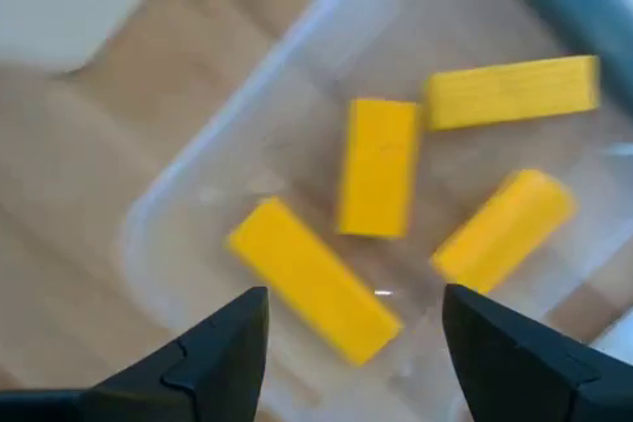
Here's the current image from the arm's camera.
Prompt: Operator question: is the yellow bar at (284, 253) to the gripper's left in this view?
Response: yes

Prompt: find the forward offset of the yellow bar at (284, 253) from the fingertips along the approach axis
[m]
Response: The forward distance from the fingertips along the gripper's pointing direction to the yellow bar at (284, 253) is 0.082 m.

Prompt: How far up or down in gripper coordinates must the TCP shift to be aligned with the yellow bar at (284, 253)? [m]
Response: The up/down move of the end effector in its own frame that lines it up with the yellow bar at (284, 253) is 0.022 m down.

